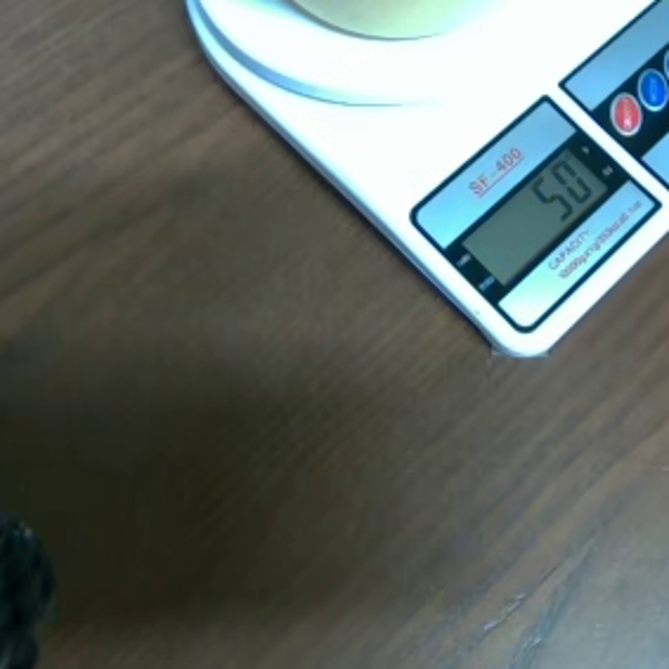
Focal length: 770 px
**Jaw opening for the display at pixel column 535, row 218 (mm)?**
20 mm.

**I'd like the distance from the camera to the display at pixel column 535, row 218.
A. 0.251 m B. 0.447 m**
A

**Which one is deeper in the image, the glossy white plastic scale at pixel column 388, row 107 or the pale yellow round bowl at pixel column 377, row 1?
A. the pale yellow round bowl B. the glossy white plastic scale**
B

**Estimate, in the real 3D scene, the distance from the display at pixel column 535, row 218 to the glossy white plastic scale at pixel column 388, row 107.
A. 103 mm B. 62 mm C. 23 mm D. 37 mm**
B

